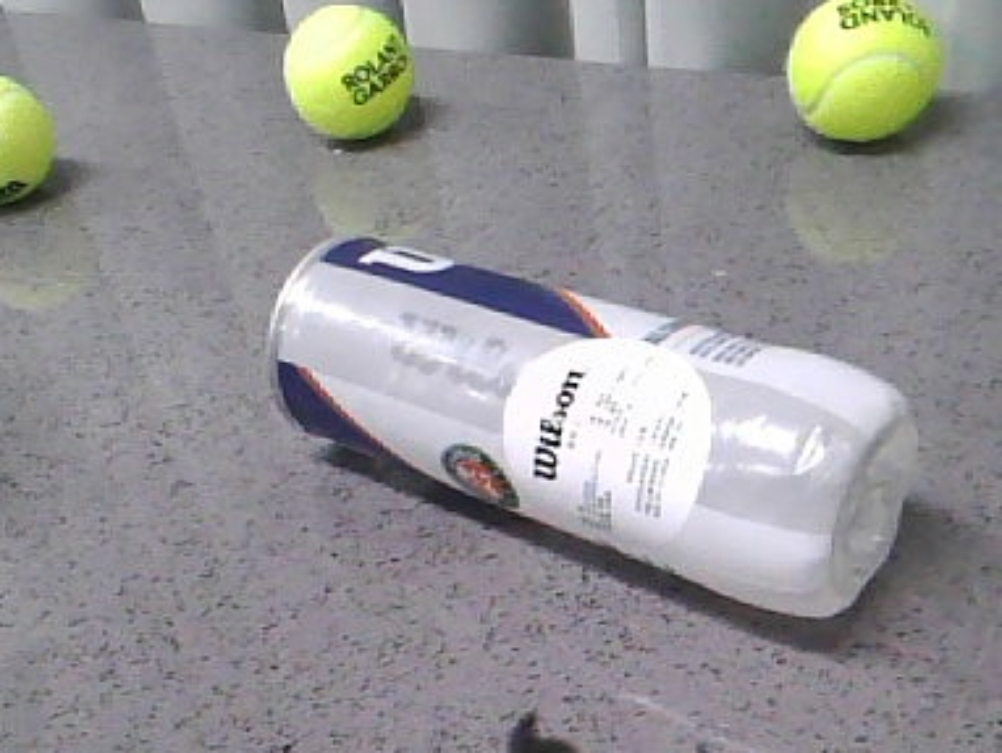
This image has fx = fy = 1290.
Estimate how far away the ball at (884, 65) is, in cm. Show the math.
True size ≈ 6.9 cm
Opposite edges: (785, 65), (942, 65)
Size in the image = 942 - 785 = 157 px
Distance = focal length · true size / size in the image = 1290 · 6.9 / 157 = 56.7 cm
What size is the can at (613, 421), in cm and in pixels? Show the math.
True size ≈ 21.2 cm
Opposite edges: (277, 309), (899, 517)
Size in the image = √((899 - 277)² + (517 - 309)²) = 656 px
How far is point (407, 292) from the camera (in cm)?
42.2
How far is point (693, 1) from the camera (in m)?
0.694
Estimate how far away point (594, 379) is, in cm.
37.7
